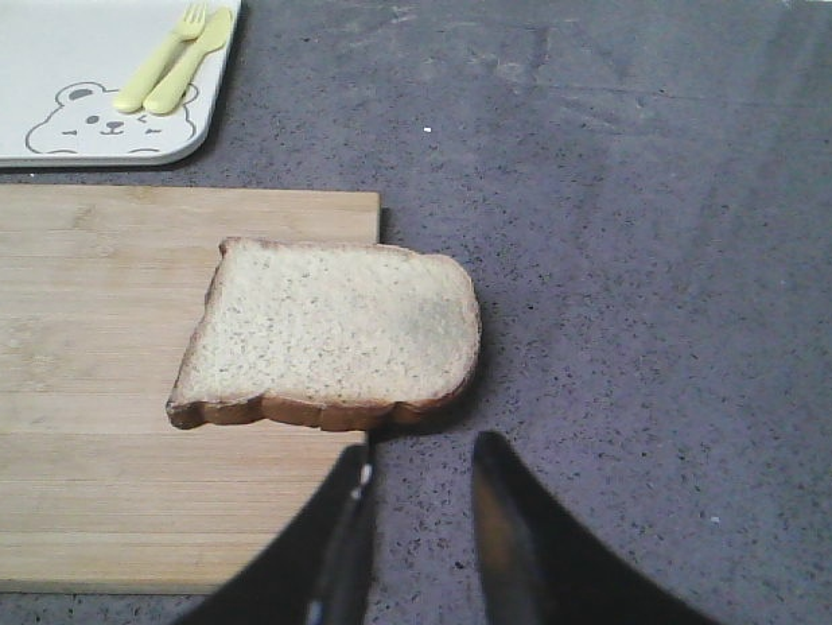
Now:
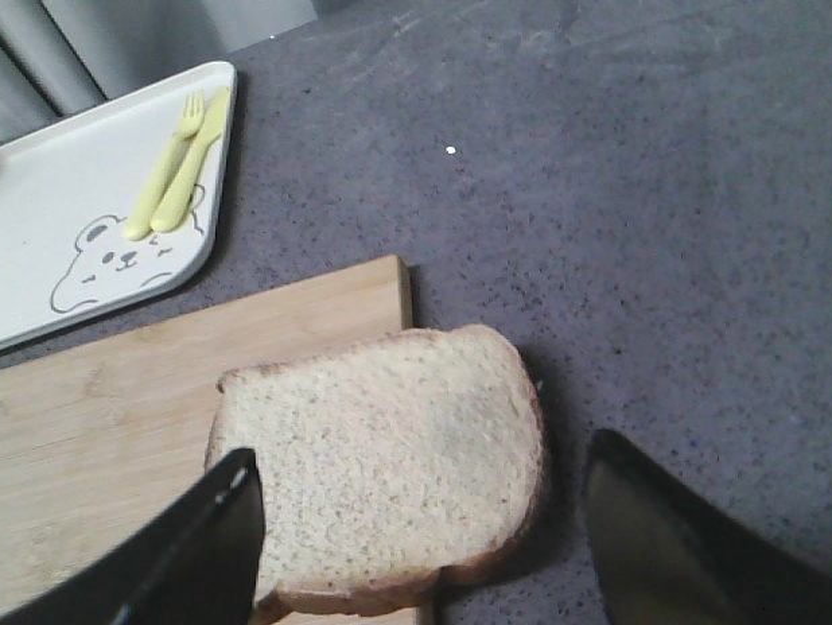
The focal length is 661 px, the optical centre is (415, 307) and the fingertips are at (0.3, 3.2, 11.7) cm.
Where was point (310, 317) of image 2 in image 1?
[298, 219]
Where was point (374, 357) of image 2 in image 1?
[360, 258]
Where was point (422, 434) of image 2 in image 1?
[392, 317]
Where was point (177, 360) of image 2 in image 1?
[169, 220]
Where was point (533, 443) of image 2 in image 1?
[473, 341]
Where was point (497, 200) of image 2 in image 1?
[459, 179]
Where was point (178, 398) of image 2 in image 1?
[169, 250]
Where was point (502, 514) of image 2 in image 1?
[444, 379]
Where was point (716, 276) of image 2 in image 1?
[606, 275]
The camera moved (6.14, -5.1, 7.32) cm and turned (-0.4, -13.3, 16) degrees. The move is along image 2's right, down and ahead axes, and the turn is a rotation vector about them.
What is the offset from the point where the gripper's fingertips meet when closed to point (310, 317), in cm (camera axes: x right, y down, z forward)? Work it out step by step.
Same point in image 1: (298, 219)
Lens distortion: small
Without the rotation = (298, 219) rotated by (0.4, 13.3, -16) degrees = (431, 230)
Parallax in x = 431 - 310 = 121 px
Pixels from centre = 431 - 415 = 16 px
Depth = (focal length · move right - pixels from centre · move ahead) / parallax = (661 · 6.14 - 16 · 7.32) / 121 = (4058.54 - 117.12) / 121 = 3941.42 / 121 = 32.6 cm
Right of the camera = (x - centre x) · depth / focal length = (310 - 415) · 32.6 / 661 = -5.2 cm
Down from the camera = (y - centre y) · depth / focal length = (317 - 307) · 32.6 / 661 = 0.5 cm
From the fingertips = (right, down, depth) - fingertips = (-5.2, 0.5, 32.6) - (0.3, 3.2, 11.7) = (-5.5, -2.7, 20.9) cm
If I closed now, would that point be between the fingertips? no
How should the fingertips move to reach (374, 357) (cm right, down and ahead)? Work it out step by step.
Same point in image 1: (360, 258)
Lens distortion: small
Without the rotation = (360, 258) rotated by (0.4, 13.3, -16) degrees = (500, 249)
Parallax in x = 500 - 374 = 126 px
Pixels from centre = 500 - 415 = 85 px
Depth = (focal length · move right - pixels from centre · move ahead) / parallax = (661 · 6.14 - 85 · 7.32) / 126 = (4058.54 - 622.2) / 126 = 3436.34 / 126 = 27.3 cm
Right of the camera = (x - centre x) · depth / focal length = (374 - 415) · 27.3 / 661 = -1.7 cm
Down from the camera = (y - centre y) · depth / focal length = (357 - 307) · 27.3 / 661 = 2.1 cm
From the fingertips = (right, down, depth) - fingertips = (-1.7, 2.1, 27.3) - (0.3, 3.2, 11.7) = (-2.0, -1.1, 15.6) cm
If I closed now, would that point be between the fingertips? no
